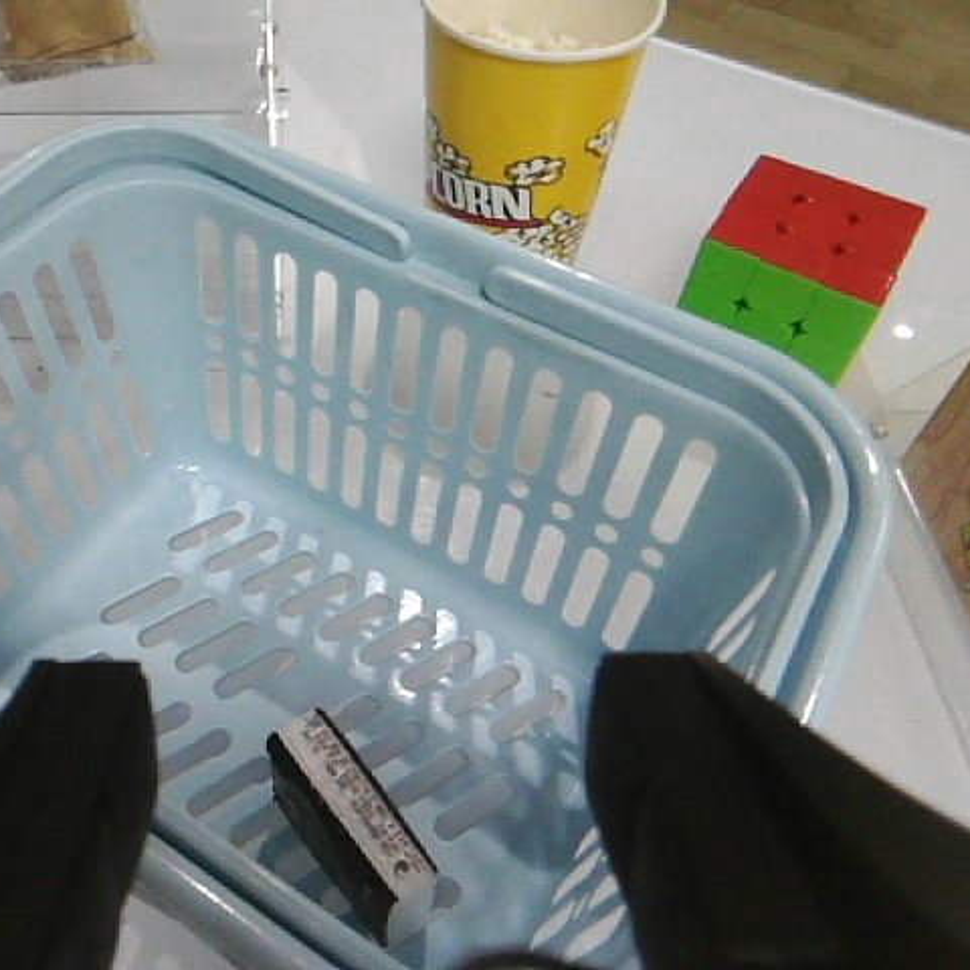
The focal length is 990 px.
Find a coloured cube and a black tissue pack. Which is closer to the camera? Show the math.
Coloured cube: pixel (801, 253), depth ≈ 48.5 cm
Black tissue pack: pixel (350, 819), depth ≈ 34.3 cm
Comparison: 34.3 < 48.5
Answer: black tissue pack
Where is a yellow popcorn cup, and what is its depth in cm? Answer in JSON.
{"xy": [536, 114], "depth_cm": 46.1}
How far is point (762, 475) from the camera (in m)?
0.31
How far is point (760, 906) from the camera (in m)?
0.08
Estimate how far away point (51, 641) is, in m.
0.44
